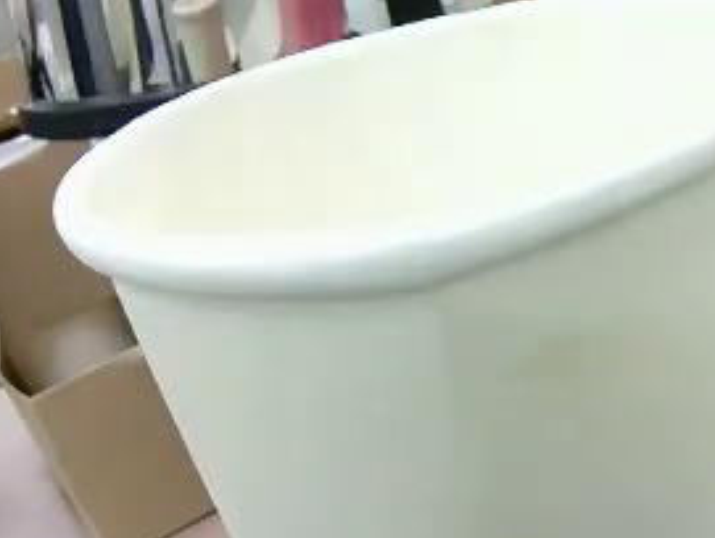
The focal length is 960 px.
Input: The cup at (497,370) — depth?
Output: ~2.7 inches
Input: Which is the more distant of the point at (154,507) and the point at (484,494)?
Output: the point at (154,507)
Input: Quick one: depth of the point at (246,449)?
Output: ~3.2 inches
Input: Which is further off, the point at (463,423) or the point at (64,439)?
Output: the point at (64,439)
Input: Please compute the straight-line distance between the point at (246,449) and the cup at (497,370).
Output: ~1.0 inches
Input: Depth to the point at (542,257), please.
Output: ~2.5 inches
Input: What is the depth value of the point at (344,412)?
Output: ~2.9 inches
